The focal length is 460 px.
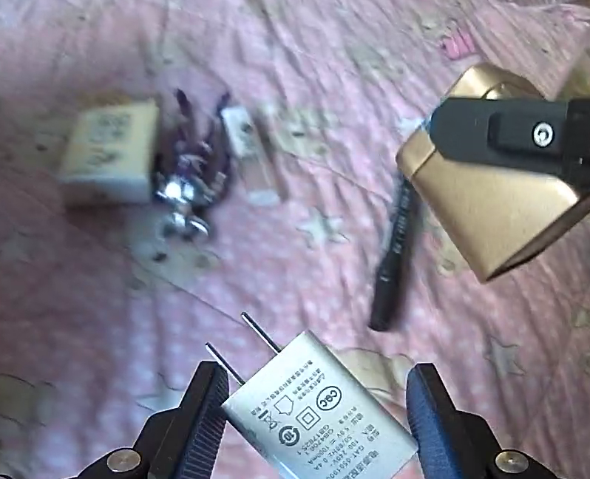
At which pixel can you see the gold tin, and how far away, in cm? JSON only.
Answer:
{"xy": [498, 209], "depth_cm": 12.0}

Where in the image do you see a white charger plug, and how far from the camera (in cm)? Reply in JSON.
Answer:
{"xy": [321, 416], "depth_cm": 10.2}

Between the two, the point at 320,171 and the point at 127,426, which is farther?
the point at 320,171

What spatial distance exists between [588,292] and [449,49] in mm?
285

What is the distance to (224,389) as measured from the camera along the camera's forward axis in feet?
0.374

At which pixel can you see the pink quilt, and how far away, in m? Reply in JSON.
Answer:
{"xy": [321, 61], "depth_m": 0.365}

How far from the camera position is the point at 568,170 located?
8.9 cm

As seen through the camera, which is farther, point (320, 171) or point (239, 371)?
point (320, 171)

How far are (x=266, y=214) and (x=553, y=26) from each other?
568 millimetres

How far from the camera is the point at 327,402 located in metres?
0.103

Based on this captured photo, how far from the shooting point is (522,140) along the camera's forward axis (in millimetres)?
100

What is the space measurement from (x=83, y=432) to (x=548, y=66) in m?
0.566

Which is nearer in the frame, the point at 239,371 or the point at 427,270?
the point at 239,371

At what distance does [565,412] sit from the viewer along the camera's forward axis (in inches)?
8.26

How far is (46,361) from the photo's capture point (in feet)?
0.621

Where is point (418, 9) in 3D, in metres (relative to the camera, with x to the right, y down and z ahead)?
(0.141, -0.269, 0.469)

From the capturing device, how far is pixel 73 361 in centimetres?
19.2

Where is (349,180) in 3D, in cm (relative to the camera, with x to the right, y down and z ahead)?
(3.4, -3.7, 28.6)

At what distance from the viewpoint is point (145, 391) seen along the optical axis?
191mm

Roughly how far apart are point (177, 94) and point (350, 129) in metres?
0.123
